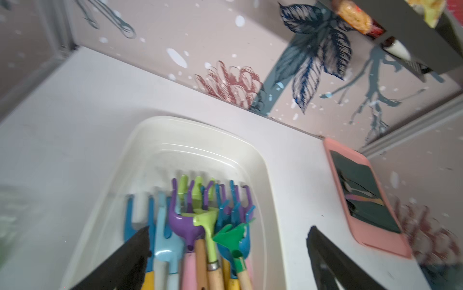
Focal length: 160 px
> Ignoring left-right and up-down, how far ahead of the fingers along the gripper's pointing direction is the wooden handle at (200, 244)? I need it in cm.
about 10.9 cm
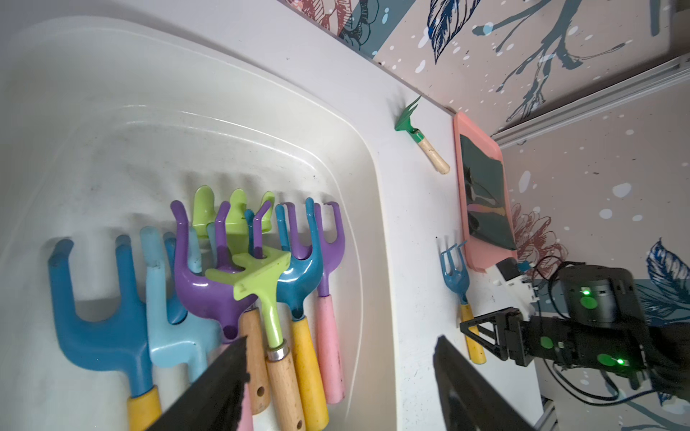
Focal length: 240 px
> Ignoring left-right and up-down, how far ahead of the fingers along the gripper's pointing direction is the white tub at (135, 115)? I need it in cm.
about 15.8 cm
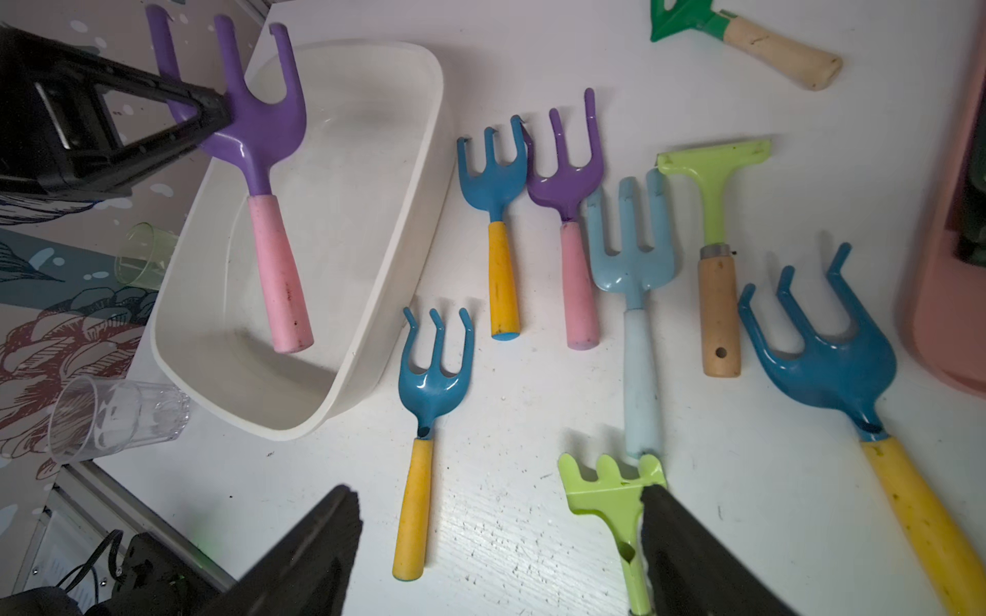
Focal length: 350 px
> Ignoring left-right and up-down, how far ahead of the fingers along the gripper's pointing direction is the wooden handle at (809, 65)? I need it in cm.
about 25.8 cm
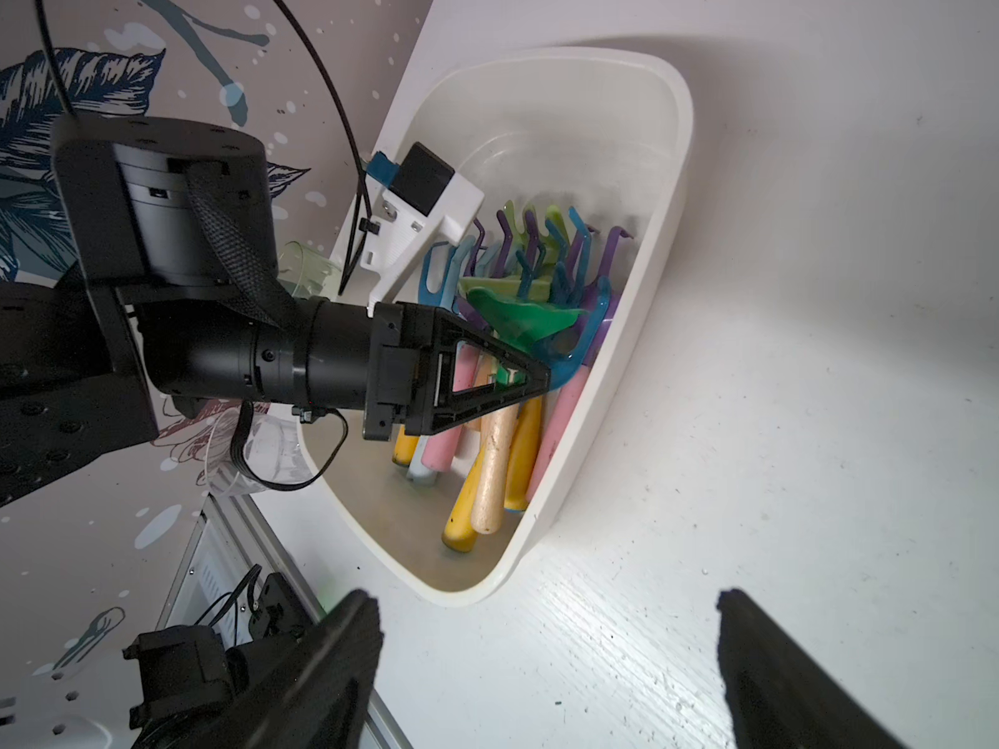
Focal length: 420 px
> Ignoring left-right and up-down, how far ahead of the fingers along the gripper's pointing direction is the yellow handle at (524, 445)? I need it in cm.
about 18.4 cm
